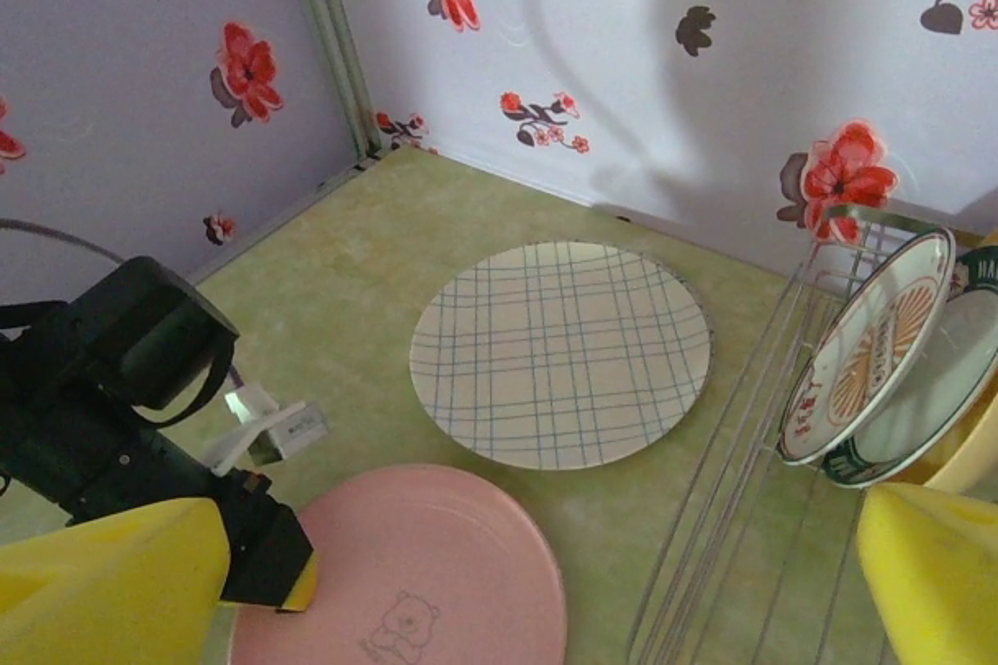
**Question:** In the wrist image, what vertical offset does the dish rack at [756, 582] have from the end effector's pointing axis (centimeters)? A rough figure will do. Tell me briefly.
**Answer:** Roughly 28 centimetres down.

**Question:** Along the tool's pointing axis, how far past the tip is the dish rack at [756, 582] (centimeters)? A rough figure will do. Tell me briefly.
**Answer:** Looks like 22 centimetres.

**Question:** I need to line up with the dish rack at [756, 582]. How far sideways (centimeters)? A rough figure will do. Tell me briefly.
**Answer:** Just about 15 centimetres to the right.

